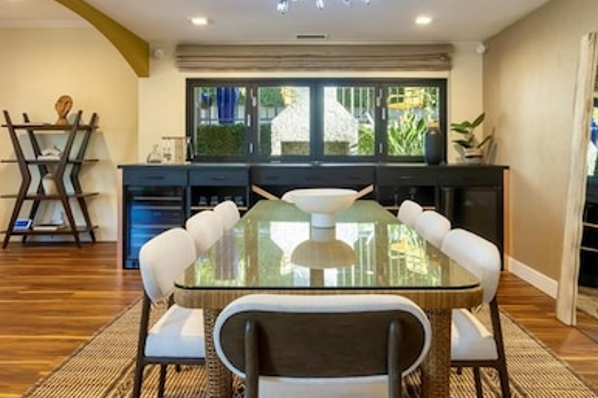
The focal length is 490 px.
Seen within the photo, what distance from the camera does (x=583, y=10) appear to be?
3.18 m

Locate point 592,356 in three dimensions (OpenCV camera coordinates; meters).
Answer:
(1.59, 0.84, 2.72)

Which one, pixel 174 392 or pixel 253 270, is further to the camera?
pixel 174 392

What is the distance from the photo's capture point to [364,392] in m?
1.35

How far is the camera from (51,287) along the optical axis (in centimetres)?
407

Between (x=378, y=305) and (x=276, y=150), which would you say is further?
(x=276, y=150)

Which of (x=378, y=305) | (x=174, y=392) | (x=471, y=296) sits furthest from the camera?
(x=174, y=392)

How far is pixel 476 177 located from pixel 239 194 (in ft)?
7.54

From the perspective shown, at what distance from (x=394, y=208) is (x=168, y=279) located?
3.39 m

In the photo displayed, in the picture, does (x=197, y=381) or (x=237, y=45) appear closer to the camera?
(x=197, y=381)

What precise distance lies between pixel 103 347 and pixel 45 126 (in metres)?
3.50

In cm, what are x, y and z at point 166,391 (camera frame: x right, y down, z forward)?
(-61, 87, 238)

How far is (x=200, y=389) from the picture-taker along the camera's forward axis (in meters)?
2.39

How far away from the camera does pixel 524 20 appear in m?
4.13

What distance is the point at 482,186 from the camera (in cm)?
467

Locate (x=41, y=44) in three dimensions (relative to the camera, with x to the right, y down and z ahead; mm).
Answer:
(-3031, -1836, 5675)

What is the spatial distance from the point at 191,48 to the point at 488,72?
3.16 meters

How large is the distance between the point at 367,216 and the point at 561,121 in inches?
77.1

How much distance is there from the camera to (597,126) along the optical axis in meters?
3.02

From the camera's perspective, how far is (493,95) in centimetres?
490

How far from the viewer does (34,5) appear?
482 cm

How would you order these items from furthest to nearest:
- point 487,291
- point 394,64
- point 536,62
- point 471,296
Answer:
1. point 394,64
2. point 536,62
3. point 487,291
4. point 471,296

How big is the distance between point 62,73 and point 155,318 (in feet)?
12.1
